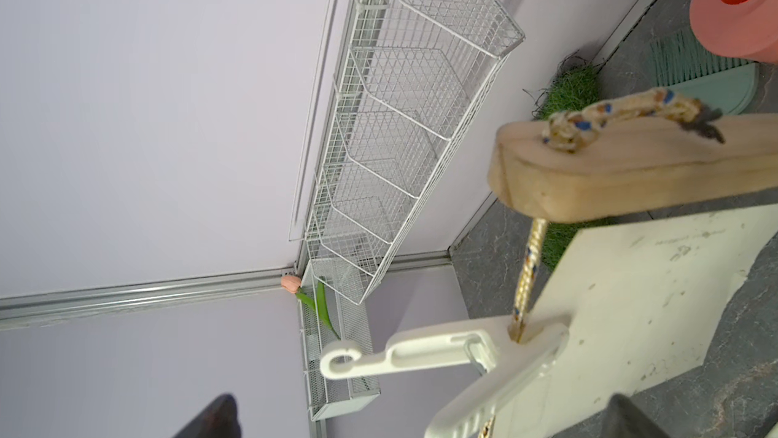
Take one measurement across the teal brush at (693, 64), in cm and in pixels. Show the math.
Physical size ≈ 13.7 cm
Opposite edges: (649, 47), (755, 90)
Size in pixels = √((755 − 649)² + (90 − 47)²) = 114 px
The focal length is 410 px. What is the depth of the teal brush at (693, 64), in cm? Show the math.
Depth = focal length × physical size ÷ size in pixels = 410 × 13.7 ÷ 114 = 49.3 cm
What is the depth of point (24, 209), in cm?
58.1
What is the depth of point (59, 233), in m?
0.645
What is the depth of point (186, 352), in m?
0.839
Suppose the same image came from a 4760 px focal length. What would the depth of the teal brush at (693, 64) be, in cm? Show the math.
Depth = focal length × physical size ÷ size in pixels = 4760 × 13.7 ÷ 114 = 572.0 cm
